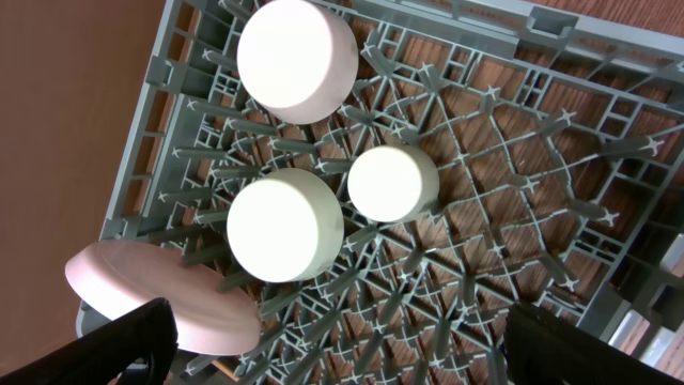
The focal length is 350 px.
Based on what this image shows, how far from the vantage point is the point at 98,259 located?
27.5 cm

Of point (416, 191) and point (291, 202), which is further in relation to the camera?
point (291, 202)

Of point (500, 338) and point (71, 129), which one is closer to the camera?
point (500, 338)

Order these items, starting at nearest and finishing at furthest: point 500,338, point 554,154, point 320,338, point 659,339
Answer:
point 659,339 < point 554,154 < point 500,338 < point 320,338

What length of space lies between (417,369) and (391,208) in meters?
0.203

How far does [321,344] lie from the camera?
41.0cm

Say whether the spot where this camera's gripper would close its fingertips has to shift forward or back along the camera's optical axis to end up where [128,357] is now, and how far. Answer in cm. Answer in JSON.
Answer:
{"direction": "back", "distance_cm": 1.9}

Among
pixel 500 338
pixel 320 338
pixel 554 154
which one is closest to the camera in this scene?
pixel 554 154

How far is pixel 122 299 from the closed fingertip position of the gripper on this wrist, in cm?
23.0

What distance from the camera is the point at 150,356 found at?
84 mm

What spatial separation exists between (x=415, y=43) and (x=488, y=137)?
12.2cm

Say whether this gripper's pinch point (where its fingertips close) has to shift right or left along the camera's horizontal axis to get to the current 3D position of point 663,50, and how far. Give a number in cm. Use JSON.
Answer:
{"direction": "right", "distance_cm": 20.5}

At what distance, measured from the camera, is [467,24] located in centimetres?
28.9

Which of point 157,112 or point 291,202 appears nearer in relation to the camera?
point 291,202

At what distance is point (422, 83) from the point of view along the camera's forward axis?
342 mm

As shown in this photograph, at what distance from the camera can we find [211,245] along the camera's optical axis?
444 millimetres

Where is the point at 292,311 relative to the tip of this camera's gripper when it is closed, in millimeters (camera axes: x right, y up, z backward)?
(-57, -112, -327)

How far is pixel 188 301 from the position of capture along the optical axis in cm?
29.0

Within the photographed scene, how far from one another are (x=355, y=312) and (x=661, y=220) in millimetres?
289

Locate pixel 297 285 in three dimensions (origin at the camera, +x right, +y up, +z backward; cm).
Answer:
(-4.8, -11.0, -40.6)

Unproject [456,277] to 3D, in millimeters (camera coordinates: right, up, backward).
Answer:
(119, -87, -350)

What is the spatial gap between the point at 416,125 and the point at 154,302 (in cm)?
30.8

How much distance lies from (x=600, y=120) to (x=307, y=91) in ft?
0.844

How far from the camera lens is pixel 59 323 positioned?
0.485 metres

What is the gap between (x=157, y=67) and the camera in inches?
14.26

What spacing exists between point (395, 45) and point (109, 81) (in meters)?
0.341

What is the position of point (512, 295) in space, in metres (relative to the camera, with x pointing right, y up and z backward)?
(0.168, -0.101, -0.333)
